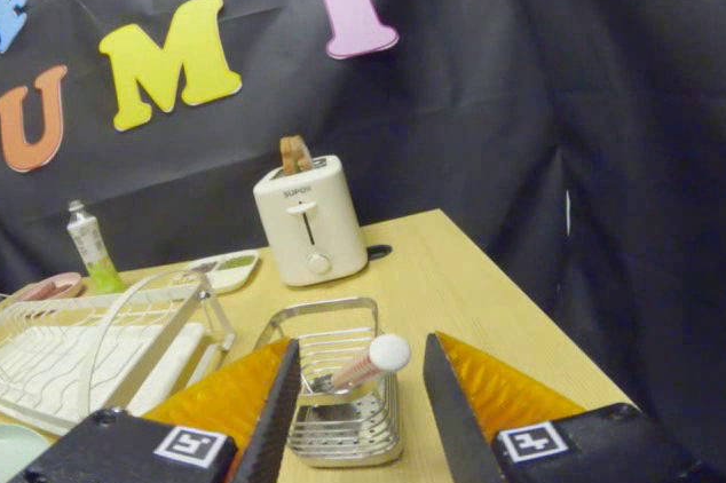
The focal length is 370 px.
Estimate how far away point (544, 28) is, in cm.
69.0
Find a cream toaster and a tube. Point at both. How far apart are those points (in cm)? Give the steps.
Cream toaster: at (312, 222), depth ~ 44.7 cm
Tube: at (92, 243), depth ~ 50.9 cm
Gap across the image ~ 41.3 cm
Depth gap = 50.9 - 44.7 = 6.2 cm
Distance = sqrt(gap across the image**2 + depth gap**2) = sqrt(41.3**2 + 6.2**2) = 41.8 cm
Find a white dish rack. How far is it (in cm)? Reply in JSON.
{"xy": [77, 348], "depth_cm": 30.7}
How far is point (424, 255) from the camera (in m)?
0.48
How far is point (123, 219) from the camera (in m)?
0.75
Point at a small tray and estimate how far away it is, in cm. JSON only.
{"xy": [228, 269], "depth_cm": 56.3}
